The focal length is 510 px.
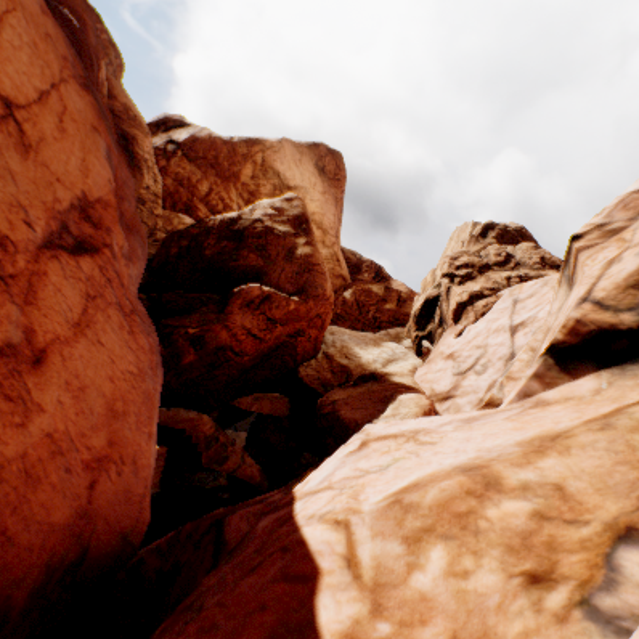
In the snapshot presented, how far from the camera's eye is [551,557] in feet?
16.3

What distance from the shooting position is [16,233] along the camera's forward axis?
8.57m

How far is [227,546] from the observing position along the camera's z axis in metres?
8.08

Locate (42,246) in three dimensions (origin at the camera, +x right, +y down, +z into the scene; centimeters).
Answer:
(-450, -120, 910)

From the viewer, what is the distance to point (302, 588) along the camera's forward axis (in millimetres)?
5511

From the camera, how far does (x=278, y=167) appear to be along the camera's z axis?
43741mm

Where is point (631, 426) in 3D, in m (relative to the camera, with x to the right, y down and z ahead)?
(3.92, 1.34, 6.00)

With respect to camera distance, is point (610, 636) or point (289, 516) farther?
point (289, 516)

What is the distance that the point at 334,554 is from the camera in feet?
18.8

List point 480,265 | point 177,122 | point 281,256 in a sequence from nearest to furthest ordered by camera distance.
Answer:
point 281,256, point 480,265, point 177,122

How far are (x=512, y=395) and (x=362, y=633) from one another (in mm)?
4594

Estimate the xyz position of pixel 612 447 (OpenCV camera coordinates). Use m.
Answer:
(3.57, 1.55, 5.84)

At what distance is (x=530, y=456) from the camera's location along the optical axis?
239 inches

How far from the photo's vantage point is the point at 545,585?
15.6 feet

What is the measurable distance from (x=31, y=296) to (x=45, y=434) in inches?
82.2

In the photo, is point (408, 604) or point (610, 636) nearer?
point (610, 636)

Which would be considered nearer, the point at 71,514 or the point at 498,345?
the point at 71,514

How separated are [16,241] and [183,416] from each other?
2102cm

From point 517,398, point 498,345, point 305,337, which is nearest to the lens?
point 517,398

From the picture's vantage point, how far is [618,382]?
7140 mm

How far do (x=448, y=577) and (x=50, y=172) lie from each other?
32.2 ft

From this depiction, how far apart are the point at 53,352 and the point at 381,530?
584 centimetres

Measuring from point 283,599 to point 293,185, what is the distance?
41289 millimetres
